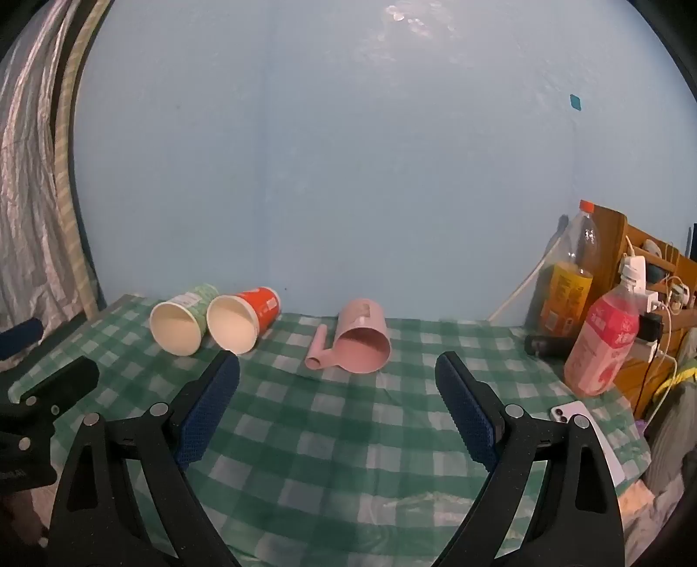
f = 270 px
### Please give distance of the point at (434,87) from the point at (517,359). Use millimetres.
About 456 mm.

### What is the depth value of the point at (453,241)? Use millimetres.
About 412 mm.

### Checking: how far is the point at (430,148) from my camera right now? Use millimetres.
About 359 mm.

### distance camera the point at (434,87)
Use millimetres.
About 317 mm.

